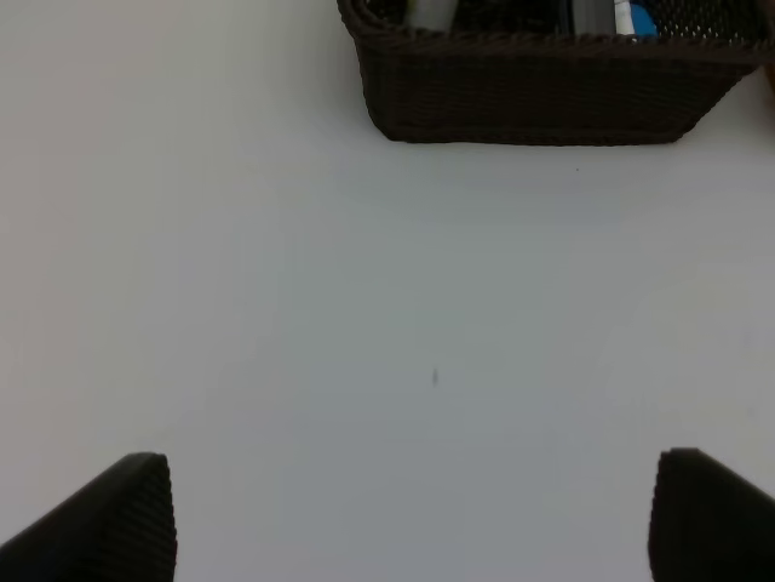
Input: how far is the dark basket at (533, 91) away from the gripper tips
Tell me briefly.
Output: Something like 15.7 in.
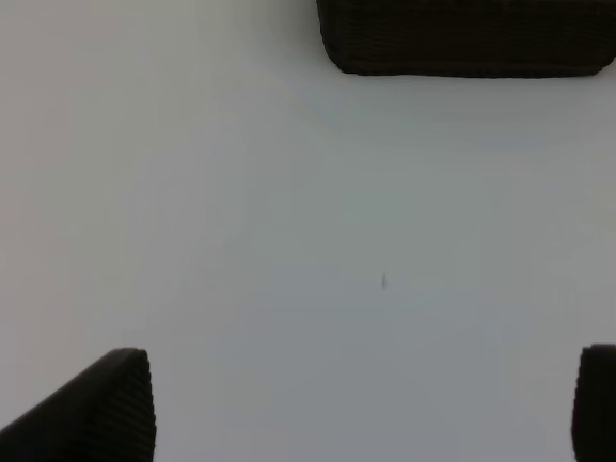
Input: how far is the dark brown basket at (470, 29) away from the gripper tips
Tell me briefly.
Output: Something like 15.7 in.
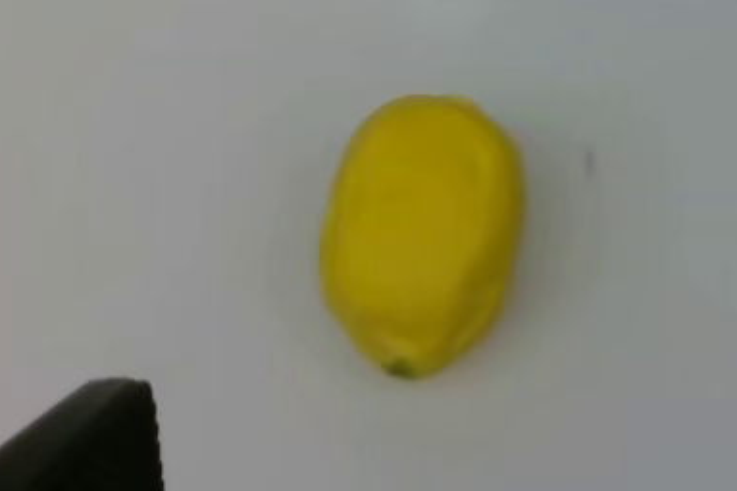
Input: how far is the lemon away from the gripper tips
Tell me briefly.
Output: Something like 7.9 in.
